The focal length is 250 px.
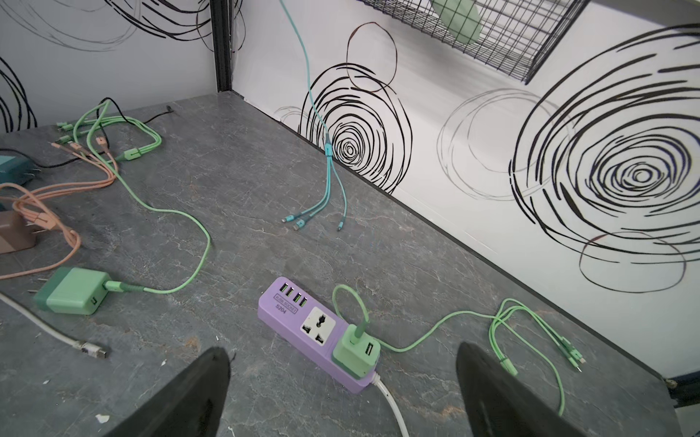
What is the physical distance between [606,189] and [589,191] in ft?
0.06

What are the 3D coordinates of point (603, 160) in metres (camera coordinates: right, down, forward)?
(0.406, -0.081, 0.378)

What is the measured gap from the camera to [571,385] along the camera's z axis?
37.3cm

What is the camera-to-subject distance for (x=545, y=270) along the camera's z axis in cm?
48.8

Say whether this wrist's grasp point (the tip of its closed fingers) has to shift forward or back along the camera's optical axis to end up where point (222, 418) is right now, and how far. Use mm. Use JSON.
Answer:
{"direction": "forward", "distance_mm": 151}

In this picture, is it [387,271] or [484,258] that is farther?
[484,258]

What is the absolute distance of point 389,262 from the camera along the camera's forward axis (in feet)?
1.43

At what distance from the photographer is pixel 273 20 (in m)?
0.59

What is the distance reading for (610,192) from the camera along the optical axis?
1.279 feet

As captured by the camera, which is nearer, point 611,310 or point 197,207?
point 197,207

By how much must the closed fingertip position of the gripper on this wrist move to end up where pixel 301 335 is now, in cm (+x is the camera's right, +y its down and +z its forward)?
(-4.7, 8.1, 19.6)

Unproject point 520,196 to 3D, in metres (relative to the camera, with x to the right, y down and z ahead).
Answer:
(0.338, -0.035, 0.463)

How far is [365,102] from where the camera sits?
1.822ft

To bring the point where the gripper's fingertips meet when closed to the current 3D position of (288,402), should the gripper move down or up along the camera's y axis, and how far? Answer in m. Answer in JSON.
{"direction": "down", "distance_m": 0.142}

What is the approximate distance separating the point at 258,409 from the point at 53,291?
24.3 centimetres

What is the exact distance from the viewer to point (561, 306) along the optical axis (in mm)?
499

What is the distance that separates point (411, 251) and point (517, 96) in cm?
30.1

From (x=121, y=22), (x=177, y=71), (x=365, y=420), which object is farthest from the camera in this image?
(x=177, y=71)

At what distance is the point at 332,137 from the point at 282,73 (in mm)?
208

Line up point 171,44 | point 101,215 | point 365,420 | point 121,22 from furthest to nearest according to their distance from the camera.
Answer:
1. point 171,44
2. point 121,22
3. point 101,215
4. point 365,420

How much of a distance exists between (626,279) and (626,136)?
0.777 feet

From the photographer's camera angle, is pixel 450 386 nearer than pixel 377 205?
Yes

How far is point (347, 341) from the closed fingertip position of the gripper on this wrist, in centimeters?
17.5

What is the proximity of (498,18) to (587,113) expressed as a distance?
0.19 m

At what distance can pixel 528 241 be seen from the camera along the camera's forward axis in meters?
0.49

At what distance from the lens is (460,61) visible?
427 mm

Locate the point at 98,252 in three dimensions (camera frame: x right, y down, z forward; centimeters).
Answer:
(-31.6, 4.4, 31.7)
